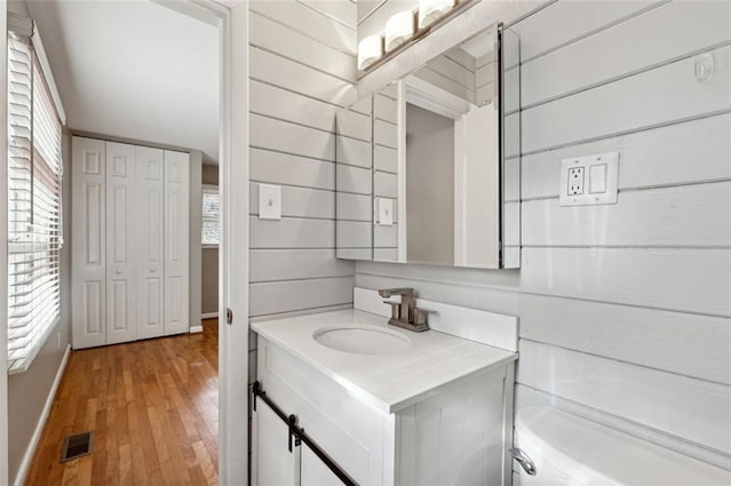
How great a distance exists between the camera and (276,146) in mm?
1365

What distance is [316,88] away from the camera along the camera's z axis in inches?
58.3

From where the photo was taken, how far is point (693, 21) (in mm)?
695

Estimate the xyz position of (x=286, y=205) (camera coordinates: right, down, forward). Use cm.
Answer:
(-33, -15, 140)

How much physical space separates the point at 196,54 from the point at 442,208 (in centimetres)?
201

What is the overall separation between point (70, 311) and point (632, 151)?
4692 millimetres

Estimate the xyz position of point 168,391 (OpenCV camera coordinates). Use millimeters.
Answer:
(-1570, 1187, 2708)

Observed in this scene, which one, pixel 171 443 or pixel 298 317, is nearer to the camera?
pixel 298 317

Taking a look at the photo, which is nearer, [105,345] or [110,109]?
[110,109]

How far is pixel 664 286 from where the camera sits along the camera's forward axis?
73 cm

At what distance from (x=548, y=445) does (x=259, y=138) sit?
1.30 meters

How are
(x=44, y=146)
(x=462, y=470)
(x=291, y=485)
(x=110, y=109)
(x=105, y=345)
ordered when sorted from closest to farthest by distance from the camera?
(x=462, y=470) → (x=291, y=485) → (x=44, y=146) → (x=110, y=109) → (x=105, y=345)

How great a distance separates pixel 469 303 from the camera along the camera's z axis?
113 cm

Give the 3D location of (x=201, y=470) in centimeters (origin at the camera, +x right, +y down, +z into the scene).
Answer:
(-88, 123, 183)

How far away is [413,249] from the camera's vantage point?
4.19 ft

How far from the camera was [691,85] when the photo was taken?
70 centimetres

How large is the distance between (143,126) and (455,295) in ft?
12.0

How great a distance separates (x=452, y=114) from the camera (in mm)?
1141

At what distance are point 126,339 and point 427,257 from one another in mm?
4094

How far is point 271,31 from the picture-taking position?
1.35m

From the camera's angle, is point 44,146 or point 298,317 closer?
point 298,317

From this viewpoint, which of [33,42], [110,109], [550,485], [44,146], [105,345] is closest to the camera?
[550,485]

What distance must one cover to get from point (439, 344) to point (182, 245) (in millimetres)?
3997
